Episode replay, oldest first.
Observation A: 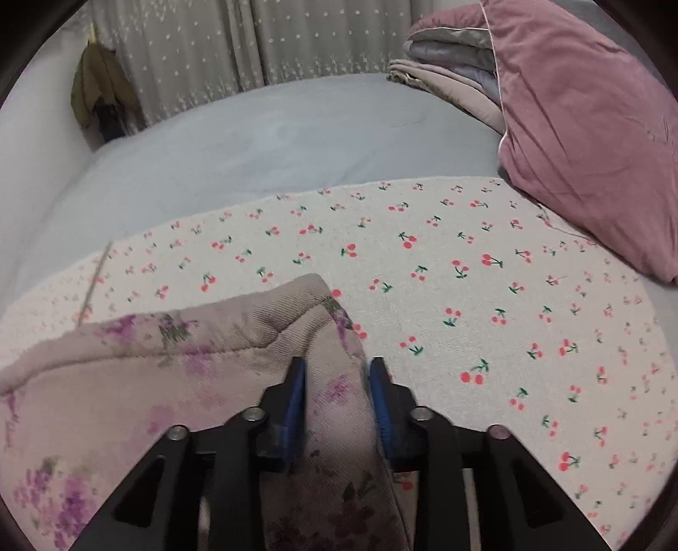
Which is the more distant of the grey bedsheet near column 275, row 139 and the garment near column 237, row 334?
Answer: The grey bedsheet.
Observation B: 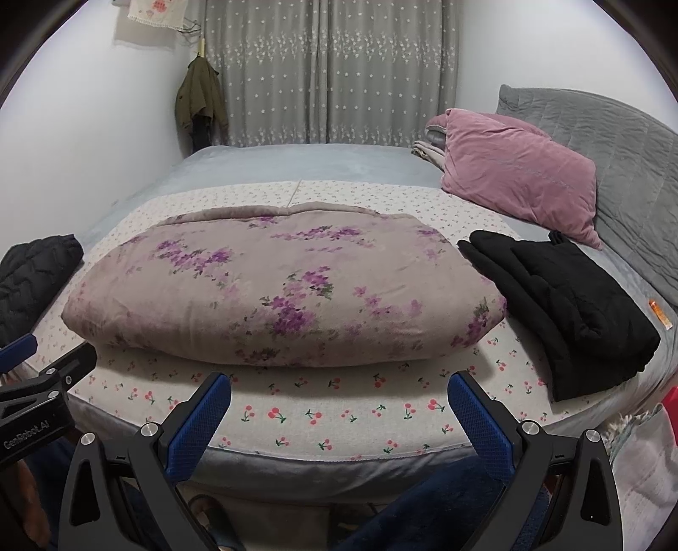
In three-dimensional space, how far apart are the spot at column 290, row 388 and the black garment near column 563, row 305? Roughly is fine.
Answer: 33 cm.
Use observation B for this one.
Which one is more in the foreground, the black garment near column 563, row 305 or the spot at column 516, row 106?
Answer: The black garment near column 563, row 305.
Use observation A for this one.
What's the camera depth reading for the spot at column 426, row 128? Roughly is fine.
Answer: 32 cm.
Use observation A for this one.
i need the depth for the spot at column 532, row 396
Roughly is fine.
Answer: 11 cm.
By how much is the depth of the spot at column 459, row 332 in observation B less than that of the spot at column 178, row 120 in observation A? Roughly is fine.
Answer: 42 cm.
